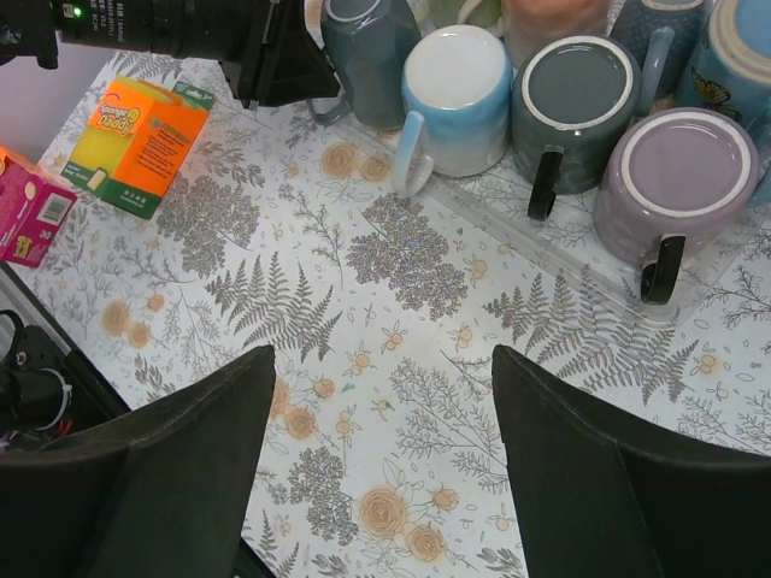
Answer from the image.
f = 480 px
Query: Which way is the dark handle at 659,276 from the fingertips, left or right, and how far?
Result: The lateral shift required before the jaws line up with the dark handle at 659,276 is 0.180 m right.
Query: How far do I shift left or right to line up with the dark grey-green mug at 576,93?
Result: The side offset from the fingertips to the dark grey-green mug at 576,93 works out to 0.129 m right.
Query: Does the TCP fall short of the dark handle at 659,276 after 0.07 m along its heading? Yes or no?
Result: yes
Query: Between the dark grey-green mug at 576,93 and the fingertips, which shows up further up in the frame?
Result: In the frame, the dark grey-green mug at 576,93 appears further up.
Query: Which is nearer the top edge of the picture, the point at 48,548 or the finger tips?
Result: The finger tips are closer to the top edge than the point at 48,548.
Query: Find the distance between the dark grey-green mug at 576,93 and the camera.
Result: The picture puts the dark grey-green mug at 576,93 at a depth of 0.317 m.
